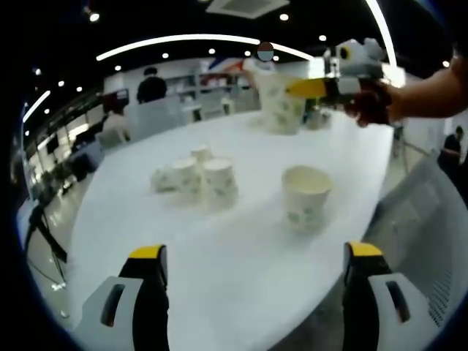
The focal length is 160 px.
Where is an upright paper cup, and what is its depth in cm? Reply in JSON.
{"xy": [306, 197], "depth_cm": 18.0}
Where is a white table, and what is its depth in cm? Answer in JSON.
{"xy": [219, 292], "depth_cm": 15.5}
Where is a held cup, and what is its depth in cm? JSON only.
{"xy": [280, 102], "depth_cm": 17.7}
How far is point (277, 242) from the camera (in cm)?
22.0
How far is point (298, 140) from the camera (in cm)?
61.1
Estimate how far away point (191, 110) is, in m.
2.594
